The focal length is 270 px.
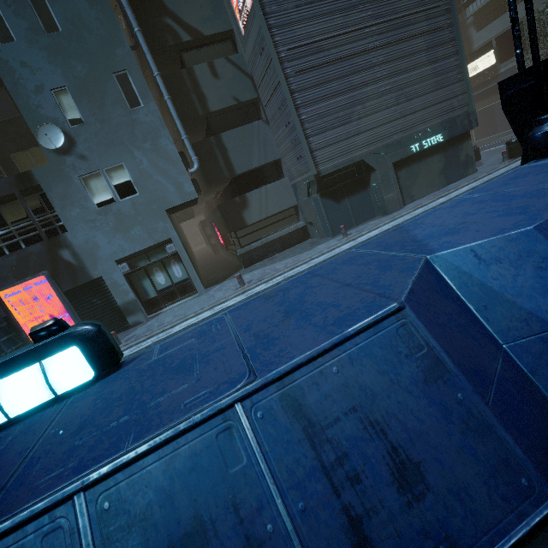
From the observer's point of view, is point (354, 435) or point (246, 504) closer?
point (246, 504)

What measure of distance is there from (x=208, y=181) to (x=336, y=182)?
6141 mm

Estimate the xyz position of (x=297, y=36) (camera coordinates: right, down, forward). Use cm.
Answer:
(92, -930, 1073)

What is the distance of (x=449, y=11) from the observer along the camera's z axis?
12.5m

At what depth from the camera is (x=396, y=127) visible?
41.1ft

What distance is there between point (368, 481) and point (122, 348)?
1035 cm

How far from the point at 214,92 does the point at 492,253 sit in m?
14.6

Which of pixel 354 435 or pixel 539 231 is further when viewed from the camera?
pixel 539 231

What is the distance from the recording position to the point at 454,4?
12.3 m

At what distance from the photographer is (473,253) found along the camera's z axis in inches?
65.9

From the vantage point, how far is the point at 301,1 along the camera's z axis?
10.6 metres

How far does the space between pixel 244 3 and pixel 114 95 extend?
26.1m

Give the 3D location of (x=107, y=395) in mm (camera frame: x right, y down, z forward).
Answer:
(-1027, 747, 1689)

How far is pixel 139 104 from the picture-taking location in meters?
10.9

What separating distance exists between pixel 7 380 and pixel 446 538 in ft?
8.26

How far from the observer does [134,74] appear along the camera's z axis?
10609 mm

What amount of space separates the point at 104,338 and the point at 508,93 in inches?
240

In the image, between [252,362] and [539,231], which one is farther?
[539,231]

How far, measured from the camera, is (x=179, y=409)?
1.25 metres

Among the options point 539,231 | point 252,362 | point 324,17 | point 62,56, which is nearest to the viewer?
point 252,362

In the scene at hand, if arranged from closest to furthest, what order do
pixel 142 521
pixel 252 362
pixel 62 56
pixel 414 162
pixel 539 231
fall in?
pixel 142 521 < pixel 252 362 < pixel 539 231 < pixel 62 56 < pixel 414 162

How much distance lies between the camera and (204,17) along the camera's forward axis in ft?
40.5

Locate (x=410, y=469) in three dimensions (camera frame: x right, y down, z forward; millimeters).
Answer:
(539, 772, 1081)
